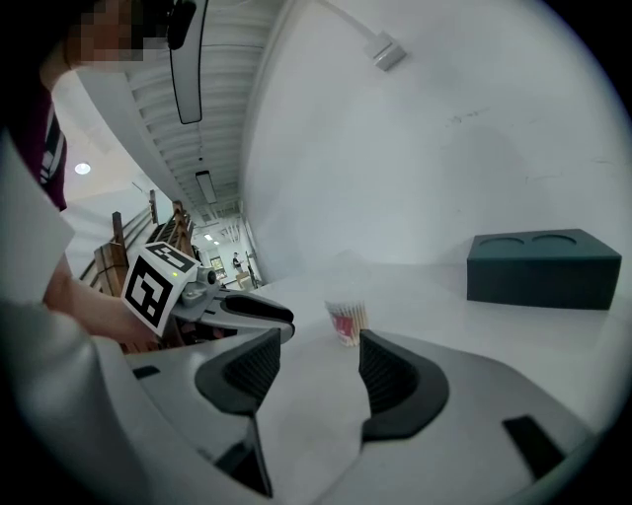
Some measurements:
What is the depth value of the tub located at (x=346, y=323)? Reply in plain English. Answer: The tub located at (x=346, y=323) sits 17.7 cm from the camera.
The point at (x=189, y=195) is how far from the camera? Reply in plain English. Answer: The distance from the camera to the point at (x=189, y=195) is 232.0 cm.
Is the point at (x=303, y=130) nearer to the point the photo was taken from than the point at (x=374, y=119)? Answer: No.
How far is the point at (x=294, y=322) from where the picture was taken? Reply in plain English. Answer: The estimated depth of the point at (x=294, y=322) from the camera is 30.5 cm.
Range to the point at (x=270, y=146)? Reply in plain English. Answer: The camera depth at the point at (x=270, y=146) is 92.9 cm.
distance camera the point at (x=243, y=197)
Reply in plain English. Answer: The camera is separated from the point at (x=243, y=197) by 248.4 cm.
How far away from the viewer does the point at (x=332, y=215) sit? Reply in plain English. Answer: Relative to the camera, the point at (x=332, y=215) sits at a depth of 62.6 cm.
